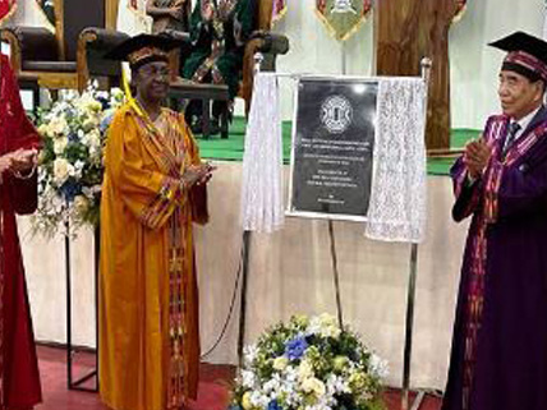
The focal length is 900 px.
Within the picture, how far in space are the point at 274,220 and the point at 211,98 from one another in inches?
69.8

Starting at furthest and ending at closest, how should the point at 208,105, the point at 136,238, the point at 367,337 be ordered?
the point at 208,105, the point at 367,337, the point at 136,238

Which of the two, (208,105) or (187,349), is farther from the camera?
(208,105)

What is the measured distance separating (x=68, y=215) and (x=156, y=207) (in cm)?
79

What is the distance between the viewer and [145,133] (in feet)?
13.2

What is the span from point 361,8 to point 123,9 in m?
2.24

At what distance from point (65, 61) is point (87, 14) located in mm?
497

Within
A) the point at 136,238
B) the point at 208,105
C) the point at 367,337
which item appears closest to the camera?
the point at 136,238

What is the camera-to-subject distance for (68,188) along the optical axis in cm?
452

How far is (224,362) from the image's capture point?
522 cm

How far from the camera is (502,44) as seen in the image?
354 cm

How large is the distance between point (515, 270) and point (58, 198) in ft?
7.46

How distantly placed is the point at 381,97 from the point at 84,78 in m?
2.99

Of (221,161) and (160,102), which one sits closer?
(160,102)

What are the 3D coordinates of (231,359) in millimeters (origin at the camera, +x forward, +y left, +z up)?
(5189, 227, -874)

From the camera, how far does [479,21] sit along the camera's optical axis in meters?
7.31

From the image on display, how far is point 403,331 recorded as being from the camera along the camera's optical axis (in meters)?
4.70

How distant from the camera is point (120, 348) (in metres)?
4.13

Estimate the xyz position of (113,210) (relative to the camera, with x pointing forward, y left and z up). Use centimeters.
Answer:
(411, 71, -2)

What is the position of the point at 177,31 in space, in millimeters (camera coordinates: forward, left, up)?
(6590, 690, 1263)

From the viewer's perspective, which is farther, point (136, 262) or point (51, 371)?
point (51, 371)

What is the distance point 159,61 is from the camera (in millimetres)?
4017

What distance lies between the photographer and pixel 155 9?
22.1 ft
